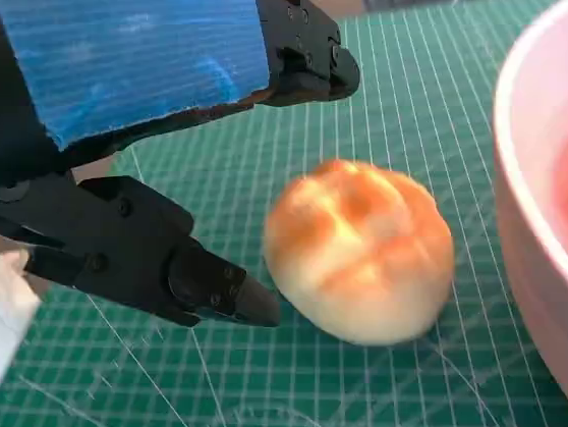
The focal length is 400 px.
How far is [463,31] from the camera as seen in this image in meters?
0.300

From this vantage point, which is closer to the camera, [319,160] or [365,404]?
[365,404]

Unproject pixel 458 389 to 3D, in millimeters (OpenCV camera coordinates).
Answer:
(65, 66, 150)

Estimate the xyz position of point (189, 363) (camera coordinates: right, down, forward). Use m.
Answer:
(-0.041, 0.065, 0.174)

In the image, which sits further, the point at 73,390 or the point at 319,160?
the point at 319,160

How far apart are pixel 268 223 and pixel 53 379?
0.398 ft

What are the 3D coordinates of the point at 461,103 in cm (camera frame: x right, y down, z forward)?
(11.2, -6.9, 25.1)

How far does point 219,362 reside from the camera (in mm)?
172

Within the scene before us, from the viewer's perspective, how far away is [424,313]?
15.0cm

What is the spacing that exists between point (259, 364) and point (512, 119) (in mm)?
130

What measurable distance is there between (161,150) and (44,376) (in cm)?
15.2

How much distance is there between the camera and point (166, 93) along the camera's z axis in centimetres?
6.1

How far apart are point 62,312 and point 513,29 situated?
1.142 ft

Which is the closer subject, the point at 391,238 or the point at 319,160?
the point at 391,238

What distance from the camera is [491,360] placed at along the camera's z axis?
0.155 meters

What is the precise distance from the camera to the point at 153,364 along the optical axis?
17.6cm

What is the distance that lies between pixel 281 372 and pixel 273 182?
0.109 meters

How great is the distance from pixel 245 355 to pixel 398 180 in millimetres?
98

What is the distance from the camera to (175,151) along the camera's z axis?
26.9 cm

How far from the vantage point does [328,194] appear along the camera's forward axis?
0.161 metres

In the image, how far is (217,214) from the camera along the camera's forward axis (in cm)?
22.6
